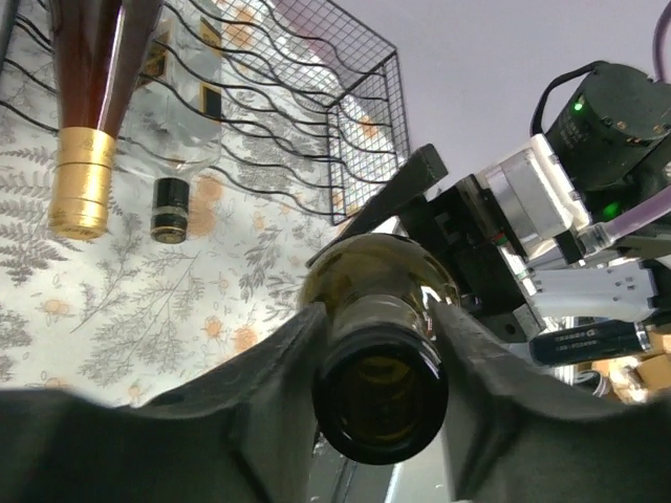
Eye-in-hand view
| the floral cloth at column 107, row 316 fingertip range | 0.331 meters |
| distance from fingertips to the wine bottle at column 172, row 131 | 0.343 meters |
